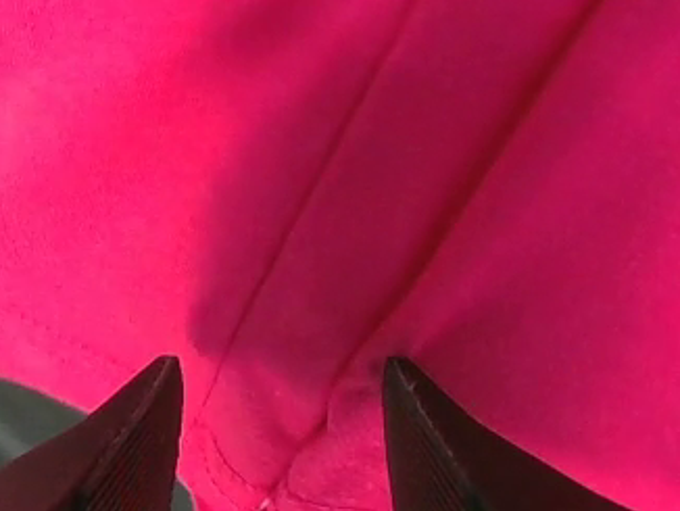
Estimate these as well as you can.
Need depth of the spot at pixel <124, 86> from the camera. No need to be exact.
The camera sees the spot at pixel <124, 86> at a depth of 13 cm.

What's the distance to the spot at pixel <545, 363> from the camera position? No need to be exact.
The camera depth at the spot at pixel <545, 363> is 13 cm.

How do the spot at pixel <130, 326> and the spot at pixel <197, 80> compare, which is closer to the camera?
Looking at the spot at pixel <130, 326> and the spot at pixel <197, 80>, the camera sits closer to the spot at pixel <197, 80>.

